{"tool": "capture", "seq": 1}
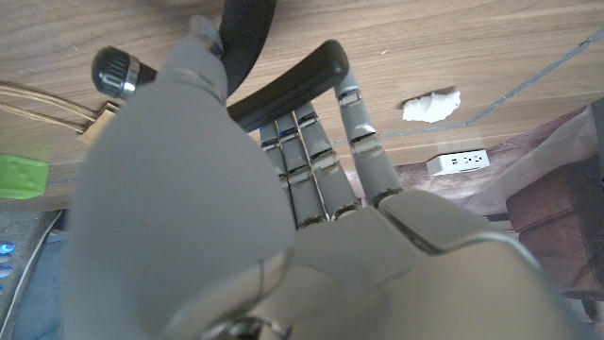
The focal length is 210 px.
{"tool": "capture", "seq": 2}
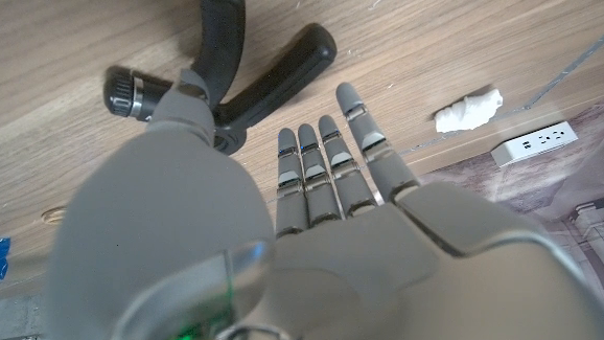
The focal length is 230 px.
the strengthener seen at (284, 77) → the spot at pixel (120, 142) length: 15.2 cm
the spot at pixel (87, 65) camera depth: 13.3 cm
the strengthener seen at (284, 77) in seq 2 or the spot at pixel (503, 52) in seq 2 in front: the strengthener seen at (284, 77) in seq 2
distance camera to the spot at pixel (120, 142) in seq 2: 20.0 cm
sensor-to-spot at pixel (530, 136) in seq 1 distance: 59.8 cm
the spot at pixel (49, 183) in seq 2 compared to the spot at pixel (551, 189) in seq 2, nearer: the spot at pixel (49, 183) in seq 2
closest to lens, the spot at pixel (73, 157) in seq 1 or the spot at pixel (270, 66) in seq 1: the spot at pixel (270, 66) in seq 1
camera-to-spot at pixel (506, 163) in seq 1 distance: 63.9 cm
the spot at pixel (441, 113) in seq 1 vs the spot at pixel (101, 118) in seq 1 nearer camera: the spot at pixel (101, 118) in seq 1
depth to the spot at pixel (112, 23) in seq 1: 16.3 cm
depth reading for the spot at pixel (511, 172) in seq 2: 59.5 cm
